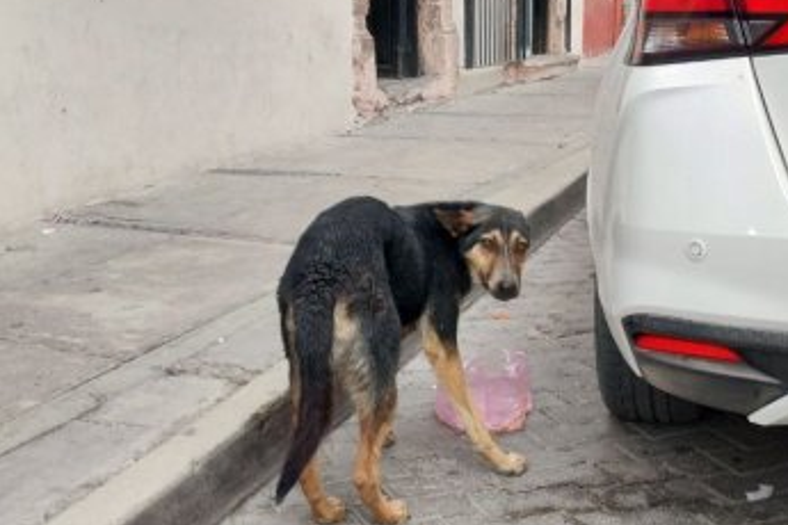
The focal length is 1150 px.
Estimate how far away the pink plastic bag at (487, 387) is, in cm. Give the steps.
Edge pixels: (434, 401), (533, 400)
True size: about 28.3 cm
Size in the image = sqrt((533 - 434)^2 + (401 - 400)^2) = 99 px
Distance = focal length * true size / size in the image = 1150 * 28.3 / 99 = 328.7 cm
